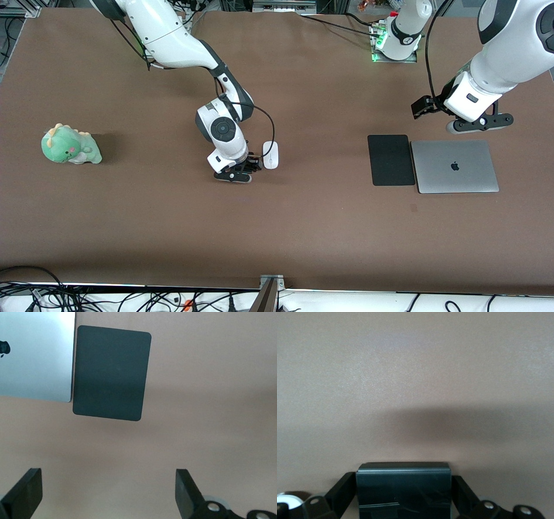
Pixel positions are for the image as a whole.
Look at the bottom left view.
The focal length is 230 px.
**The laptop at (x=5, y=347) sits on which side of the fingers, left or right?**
left

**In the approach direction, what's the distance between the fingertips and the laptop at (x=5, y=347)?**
0.342 metres

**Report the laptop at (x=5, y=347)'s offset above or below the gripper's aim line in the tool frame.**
0.122 metres up

